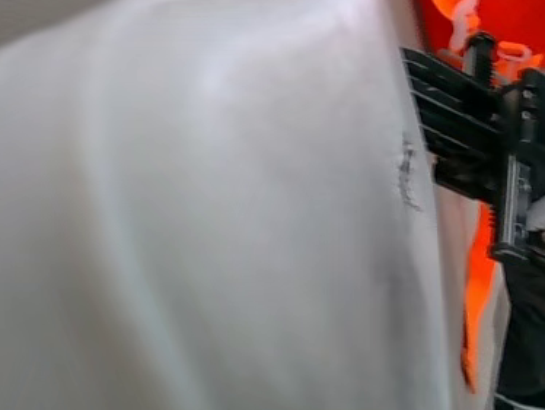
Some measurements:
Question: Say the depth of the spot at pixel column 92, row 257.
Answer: 3.4 in

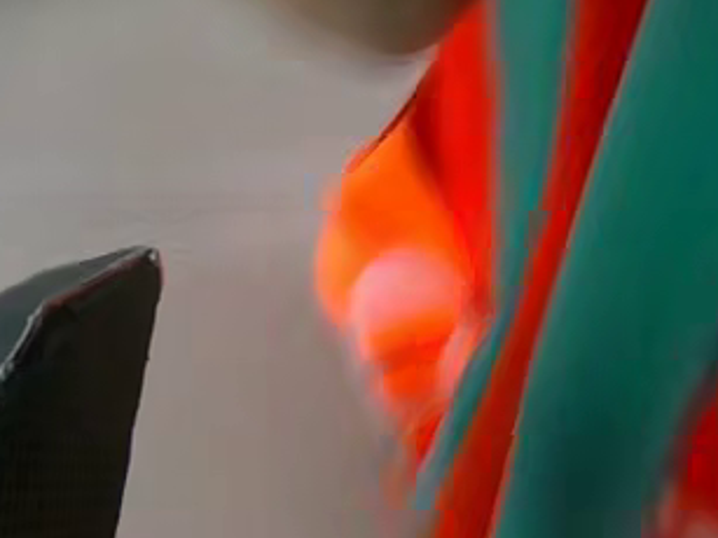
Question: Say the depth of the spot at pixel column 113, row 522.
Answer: 3.6 in

